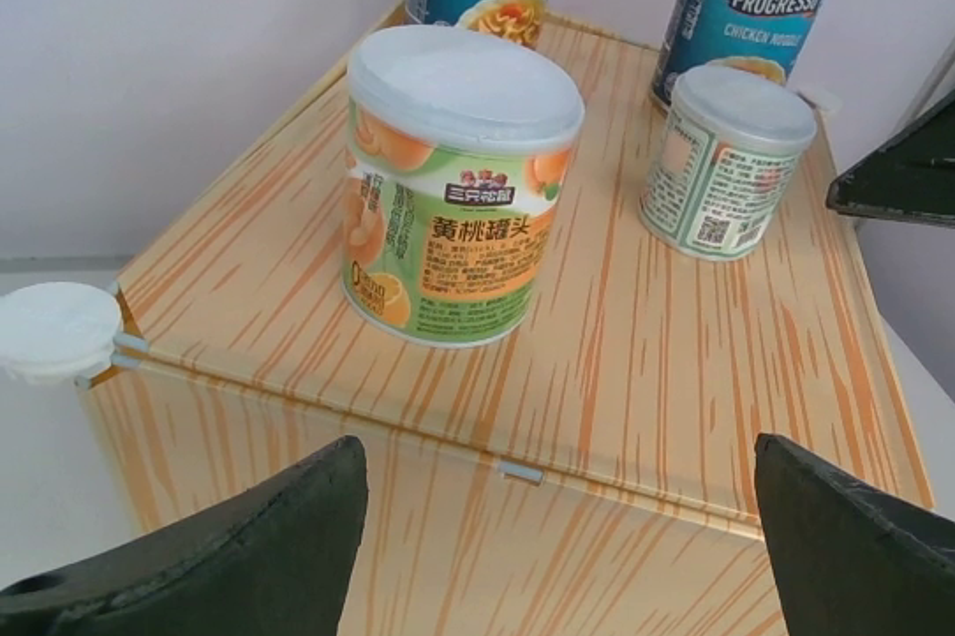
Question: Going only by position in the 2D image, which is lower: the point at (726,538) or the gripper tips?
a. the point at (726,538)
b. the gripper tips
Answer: a

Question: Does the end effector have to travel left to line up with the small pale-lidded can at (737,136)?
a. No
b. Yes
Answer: a

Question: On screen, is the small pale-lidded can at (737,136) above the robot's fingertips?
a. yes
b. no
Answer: a

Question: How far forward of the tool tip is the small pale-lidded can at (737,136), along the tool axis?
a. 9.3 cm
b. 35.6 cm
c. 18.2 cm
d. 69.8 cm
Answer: c

